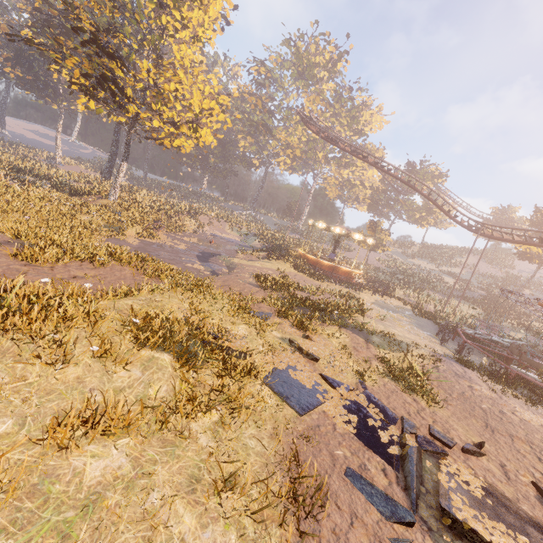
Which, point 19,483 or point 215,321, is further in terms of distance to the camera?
point 215,321

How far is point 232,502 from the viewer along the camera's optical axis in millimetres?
3879

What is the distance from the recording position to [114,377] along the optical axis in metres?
5.33

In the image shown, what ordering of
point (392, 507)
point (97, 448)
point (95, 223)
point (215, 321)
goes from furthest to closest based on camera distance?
point (95, 223) > point (215, 321) > point (392, 507) > point (97, 448)

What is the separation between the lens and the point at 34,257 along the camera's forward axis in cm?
855

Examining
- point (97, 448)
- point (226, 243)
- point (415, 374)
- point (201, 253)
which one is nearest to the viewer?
point (97, 448)

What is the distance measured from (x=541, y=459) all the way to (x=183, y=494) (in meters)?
9.43

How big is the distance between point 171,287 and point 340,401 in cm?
658

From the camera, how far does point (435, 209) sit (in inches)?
2084

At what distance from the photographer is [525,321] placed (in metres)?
33.0

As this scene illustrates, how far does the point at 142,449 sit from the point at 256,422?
209cm

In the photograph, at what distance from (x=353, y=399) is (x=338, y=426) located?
3.81 ft

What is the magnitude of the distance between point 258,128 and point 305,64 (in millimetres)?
16908

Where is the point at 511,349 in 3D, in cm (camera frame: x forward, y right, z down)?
(1581, 1396, 452)

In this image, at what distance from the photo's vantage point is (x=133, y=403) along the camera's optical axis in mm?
4617

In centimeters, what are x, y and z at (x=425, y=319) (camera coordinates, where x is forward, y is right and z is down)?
(2236, 1268, 395)

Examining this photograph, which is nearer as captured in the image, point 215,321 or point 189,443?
point 189,443

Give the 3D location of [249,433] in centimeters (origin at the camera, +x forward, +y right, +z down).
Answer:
(520, -41, 309)

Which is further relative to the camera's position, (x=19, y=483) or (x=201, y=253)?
(x=201, y=253)

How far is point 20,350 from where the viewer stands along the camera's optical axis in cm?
482

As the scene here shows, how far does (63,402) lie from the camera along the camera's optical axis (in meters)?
4.50

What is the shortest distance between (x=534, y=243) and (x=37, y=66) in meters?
68.9

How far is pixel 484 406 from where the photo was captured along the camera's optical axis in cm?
922
